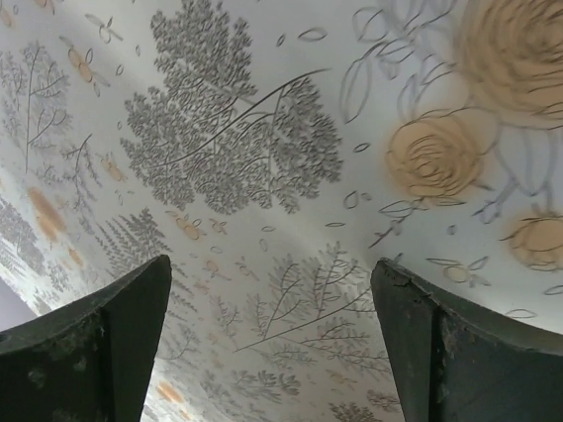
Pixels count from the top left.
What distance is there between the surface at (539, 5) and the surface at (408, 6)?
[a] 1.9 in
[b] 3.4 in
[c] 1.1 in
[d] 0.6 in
[c] 1.1 in

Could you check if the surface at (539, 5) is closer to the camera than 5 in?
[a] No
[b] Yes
[b] Yes

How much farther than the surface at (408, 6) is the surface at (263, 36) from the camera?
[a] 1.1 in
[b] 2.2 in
[a] 1.1 in

